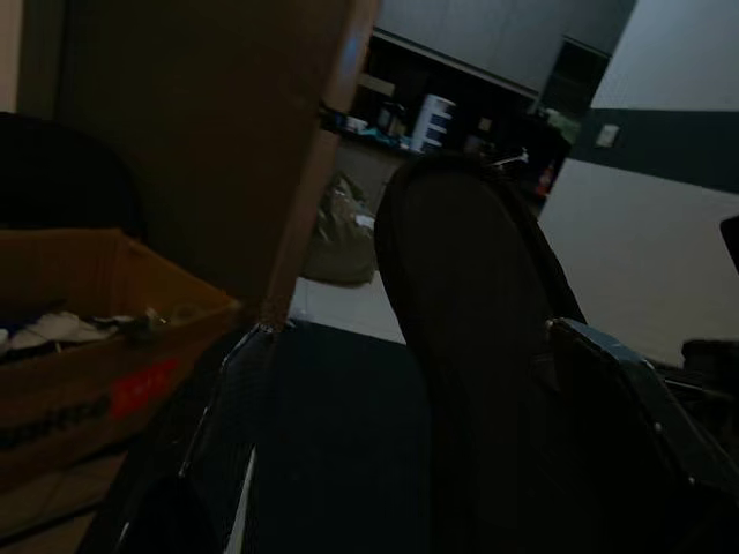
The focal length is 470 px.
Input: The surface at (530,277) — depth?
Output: 0.203 meters
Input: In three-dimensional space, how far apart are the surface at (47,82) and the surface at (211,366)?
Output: 1.027 meters
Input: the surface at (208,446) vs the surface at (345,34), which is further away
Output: the surface at (345,34)
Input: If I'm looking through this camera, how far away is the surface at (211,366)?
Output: 0.083 meters
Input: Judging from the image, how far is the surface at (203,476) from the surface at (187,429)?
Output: 0.007 meters
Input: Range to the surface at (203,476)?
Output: 0.070 meters
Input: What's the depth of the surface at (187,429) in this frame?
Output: 0.072 meters
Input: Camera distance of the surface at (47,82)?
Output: 0.858 meters
